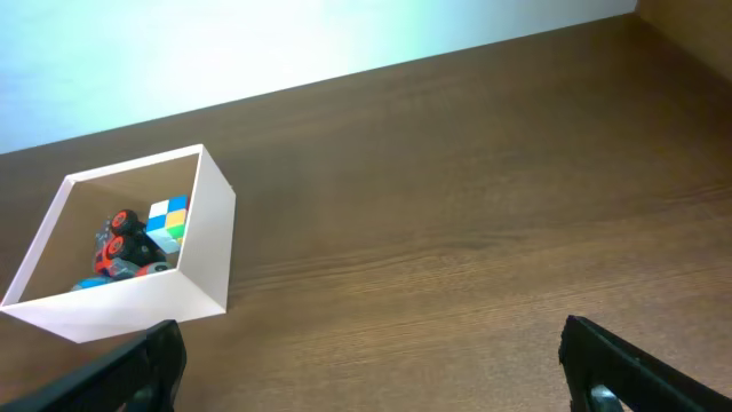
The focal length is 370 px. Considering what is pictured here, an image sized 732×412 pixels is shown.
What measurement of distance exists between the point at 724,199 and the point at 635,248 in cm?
12.8

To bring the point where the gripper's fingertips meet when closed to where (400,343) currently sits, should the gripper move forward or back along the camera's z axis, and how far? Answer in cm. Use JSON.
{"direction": "forward", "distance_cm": 28.1}

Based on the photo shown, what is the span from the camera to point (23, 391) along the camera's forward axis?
411 millimetres

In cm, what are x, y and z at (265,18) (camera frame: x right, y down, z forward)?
(-16.1, -30.8, 61.3)

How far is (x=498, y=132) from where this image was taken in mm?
544

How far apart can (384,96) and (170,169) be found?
36.0 cm

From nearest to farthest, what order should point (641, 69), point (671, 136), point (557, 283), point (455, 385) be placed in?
1. point (455, 385)
2. point (557, 283)
3. point (671, 136)
4. point (641, 69)

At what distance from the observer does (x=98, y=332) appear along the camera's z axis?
0.422 metres

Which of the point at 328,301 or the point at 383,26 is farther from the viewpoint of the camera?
the point at 383,26

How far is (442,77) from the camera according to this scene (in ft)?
2.144

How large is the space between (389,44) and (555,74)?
0.287m

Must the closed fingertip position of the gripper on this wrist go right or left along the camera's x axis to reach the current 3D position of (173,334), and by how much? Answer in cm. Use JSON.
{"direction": "left", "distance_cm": 4.8}

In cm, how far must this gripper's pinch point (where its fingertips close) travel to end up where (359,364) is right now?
30.3

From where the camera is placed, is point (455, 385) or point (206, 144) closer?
point (455, 385)

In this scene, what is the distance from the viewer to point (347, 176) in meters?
0.536

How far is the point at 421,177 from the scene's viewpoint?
1.682ft

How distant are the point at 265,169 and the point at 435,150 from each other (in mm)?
259

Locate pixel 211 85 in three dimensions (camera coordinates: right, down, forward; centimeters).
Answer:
(-28.2, -22.2, 68.8)

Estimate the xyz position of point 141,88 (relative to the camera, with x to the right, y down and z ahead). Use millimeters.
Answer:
(-405, -212, 674)

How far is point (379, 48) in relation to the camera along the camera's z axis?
2.222 ft

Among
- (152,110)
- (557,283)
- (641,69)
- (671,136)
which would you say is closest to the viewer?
(557,283)

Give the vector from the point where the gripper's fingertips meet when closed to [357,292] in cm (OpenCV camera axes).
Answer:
(-0.6, 6.4, 32.6)

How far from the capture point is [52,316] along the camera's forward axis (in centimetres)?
38.1

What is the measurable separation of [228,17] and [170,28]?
9.5cm

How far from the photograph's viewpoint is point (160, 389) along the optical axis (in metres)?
0.087

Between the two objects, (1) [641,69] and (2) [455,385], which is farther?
(1) [641,69]

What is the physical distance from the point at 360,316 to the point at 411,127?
310 millimetres
